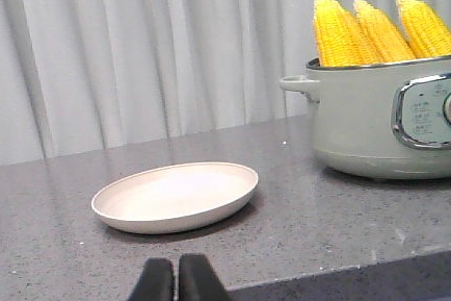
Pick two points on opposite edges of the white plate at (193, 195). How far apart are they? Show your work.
Real span ~ 18.8 cm
Endpoints: (94, 212), (255, 185)
Span in the image = sqrt((255 - 94)**2 + (212 - 185)**2) = 163 px
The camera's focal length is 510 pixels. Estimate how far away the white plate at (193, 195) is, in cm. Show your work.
Distance = focal length * real span / span in the image = 510 * 18.8 / 163 = 58.8 cm
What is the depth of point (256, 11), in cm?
99.3
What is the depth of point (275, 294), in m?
0.42
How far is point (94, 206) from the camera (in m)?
0.59
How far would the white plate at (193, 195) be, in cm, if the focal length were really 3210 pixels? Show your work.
Distance = focal length * real span / span in the image = 3210 * 18.8 / 163 = 370.2 cm
